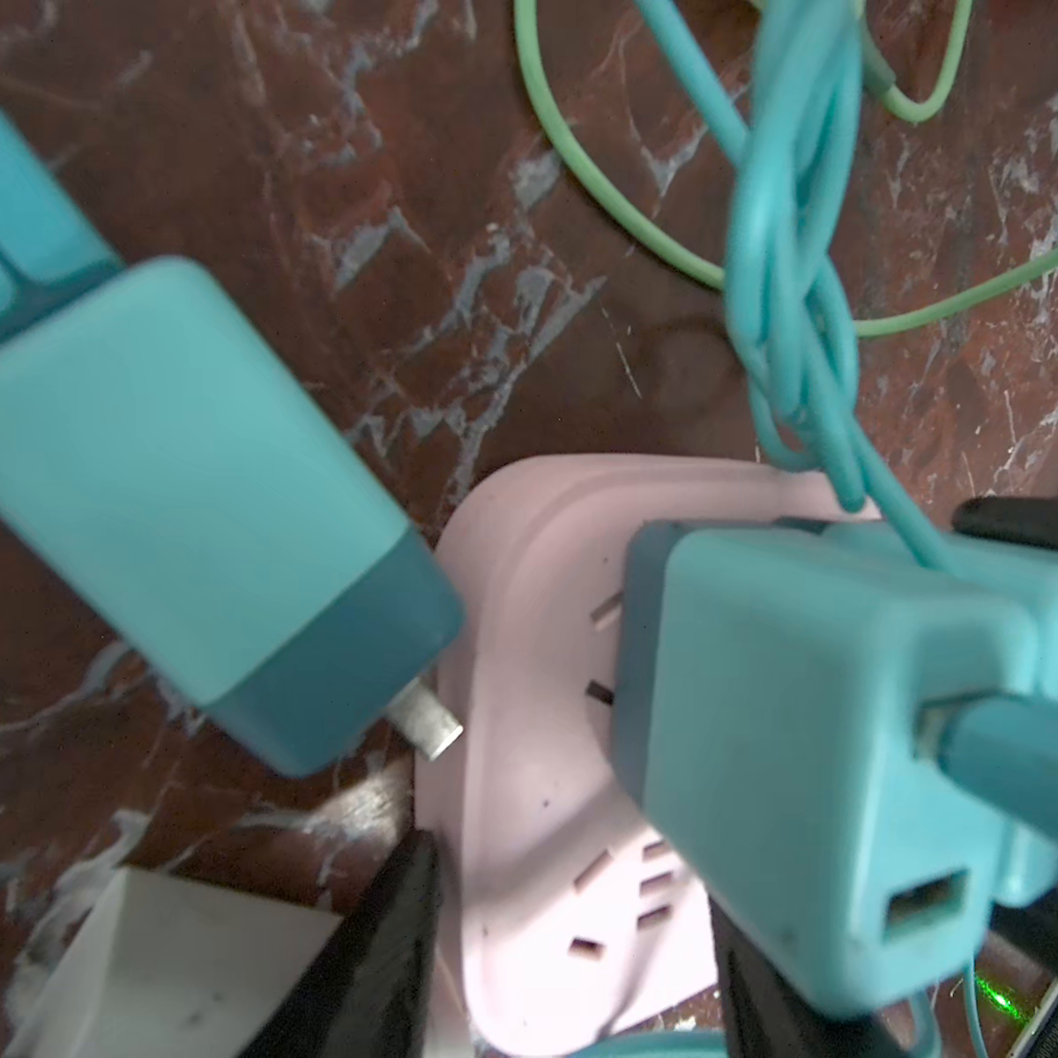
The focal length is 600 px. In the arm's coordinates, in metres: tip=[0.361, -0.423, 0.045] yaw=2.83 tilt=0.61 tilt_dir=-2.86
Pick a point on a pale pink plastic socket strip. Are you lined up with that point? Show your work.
Pale pink plastic socket strip: at (577, 912)
Spot straight below the gripper: (571, 870)
Offset right in the picture ≈ 0.000 m
Offset up in the picture ≈ -0.005 m
Picture right, in the arm's axes = (cos(yaw), sin(yaw)) = (cos(2.83), sin(2.83)) = (-0.952, 0.307)
Picture up, in the arm's axes = (-sin(yaw), cos(yaw)) = (-0.307, -0.952)
Move = offset right × picture right + offset up × picture up = 0.000 × (-0.952, 0.307) + (-0.005) × (-0.307, -0.952) = (0.002, 0.005) m
New position = tip + move = (0.361, -0.423) + (0.002, 0.005) = (0.363, -0.418) m
Length of the move = √(0.002² + 0.005²) = 0.005 m
Lined up (within 0.02 m)? 0.005 < 0.02, so yes
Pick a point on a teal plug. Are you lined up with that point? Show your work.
Teal plug: at (806, 828)
Spot straight below the gripper: (571, 870)
Offset right in the picture ≈ 0.002 m
Offset up in the picture ≈ 0.028 m
Picture right, in the arm's axes = (cos(yaw), sin(yaw)) = (cos(2.83), sin(2.83)) = (-0.952, 0.307)
Picture up, in the arm's axes = (-sin(yaw), cos(yaw)) = (-0.307, -0.952)
Move = offset right × picture right + offset up × picture up = 0.002 × (-0.952, 0.307) + 0.028 × (-0.307, -0.952) = (-0.010, -0.026) m
New position = tip + move = (0.361, -0.423) + (-0.010, -0.026) = (0.351, -0.449) m
Length of the move = √((-0.010)² + (-0.026)²) = 0.028 m
Lined up (within 0.02 m)? 0.028 ≥ 0.02, so no
